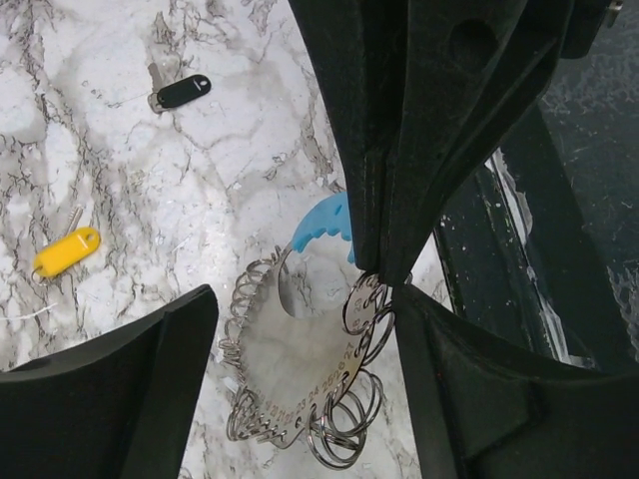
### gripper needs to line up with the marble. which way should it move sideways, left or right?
left

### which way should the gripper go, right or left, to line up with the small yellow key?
left

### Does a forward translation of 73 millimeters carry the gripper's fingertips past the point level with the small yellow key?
no

